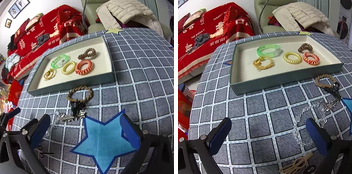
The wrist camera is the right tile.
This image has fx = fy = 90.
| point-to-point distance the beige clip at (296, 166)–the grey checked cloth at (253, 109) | 124 mm |
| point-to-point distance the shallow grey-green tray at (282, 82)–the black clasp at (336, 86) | 122 mm |
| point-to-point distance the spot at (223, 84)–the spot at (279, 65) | 153 mm |
